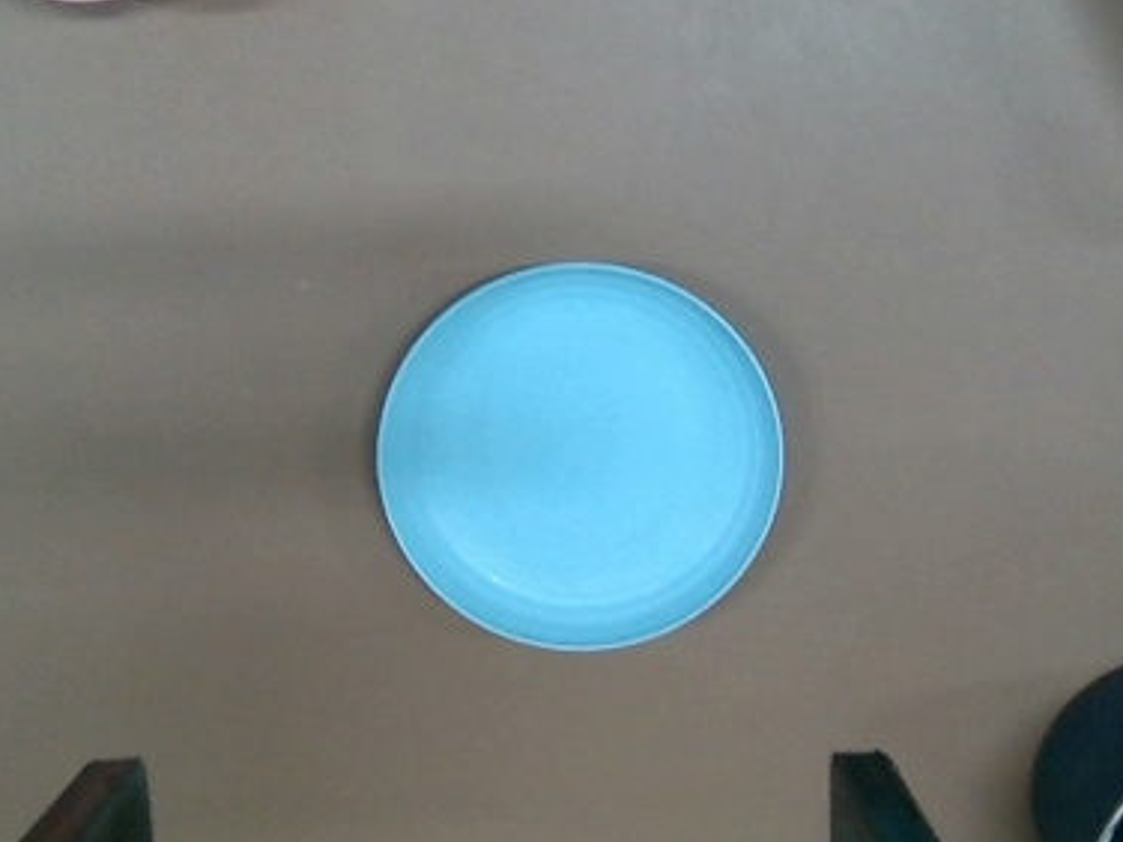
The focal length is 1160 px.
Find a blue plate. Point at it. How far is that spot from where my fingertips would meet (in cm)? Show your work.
Where the fingertips would meet: at (495, 771), depth ~ 16.4 cm
Blue plate: at (580, 434), depth ~ 59.3 cm
Ahead = object depth - fingertip depth = 59.3 - 16.4 = 42.9 cm
Right of the fingertips ~ 1.5 cm
Down from the fingertips ~ -1.7 cm
Distance = sqrt(ahead**2 + right**2 + down**2) = sqrt(42.9**2 + 1.5**2 + (-1.7)**2) = 43.0 cm
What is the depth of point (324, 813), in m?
0.65
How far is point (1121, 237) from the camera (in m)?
0.57
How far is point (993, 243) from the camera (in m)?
0.57
